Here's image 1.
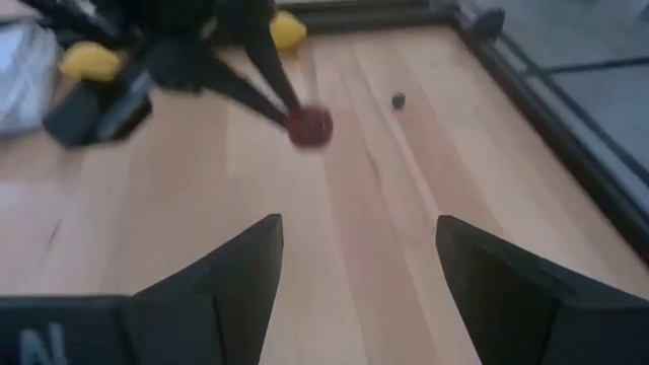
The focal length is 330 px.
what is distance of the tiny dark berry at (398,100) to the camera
14.6 inches
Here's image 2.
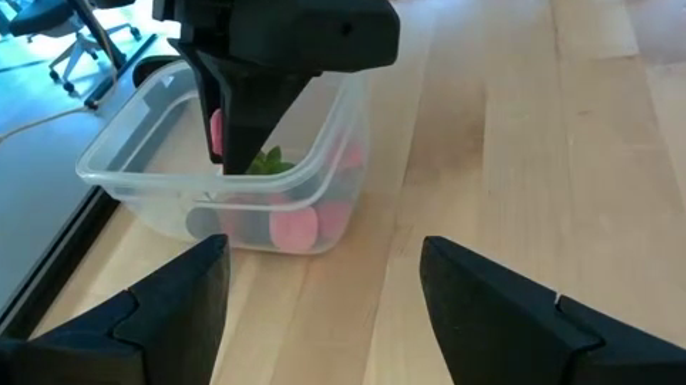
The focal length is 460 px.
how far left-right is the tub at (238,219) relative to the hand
1.5 inches to the left
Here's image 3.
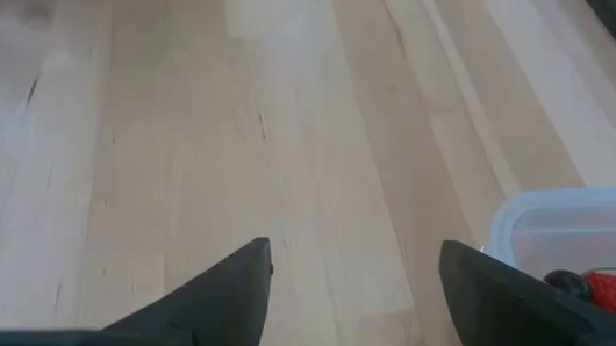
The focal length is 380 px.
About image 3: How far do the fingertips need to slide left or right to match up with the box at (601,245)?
6.4 inches to the right
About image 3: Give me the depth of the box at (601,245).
9.1 inches
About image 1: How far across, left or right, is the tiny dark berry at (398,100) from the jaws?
2.8 inches to the right
